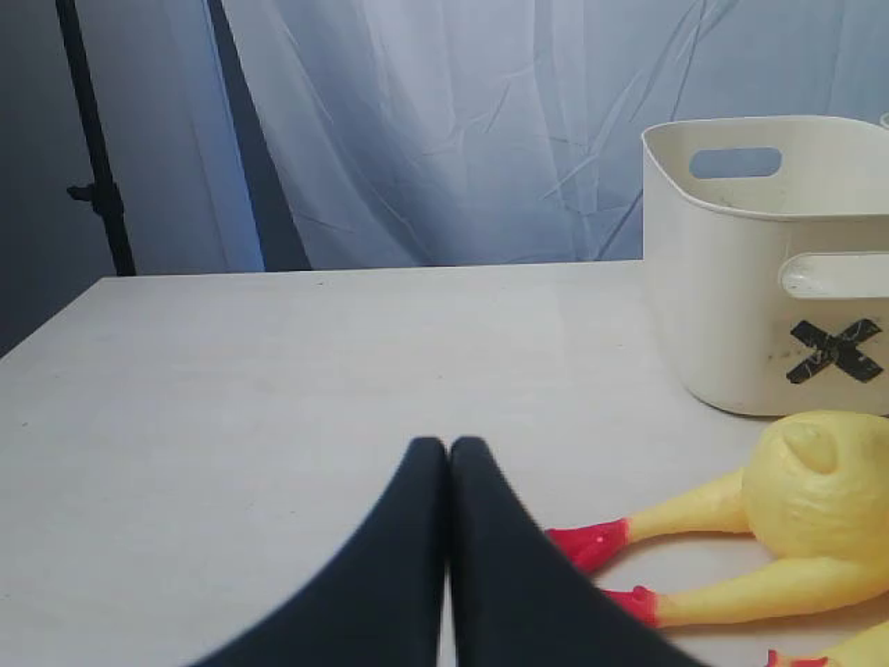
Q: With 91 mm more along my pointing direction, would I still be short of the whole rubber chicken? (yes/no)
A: Yes
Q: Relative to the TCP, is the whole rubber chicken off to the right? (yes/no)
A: Yes
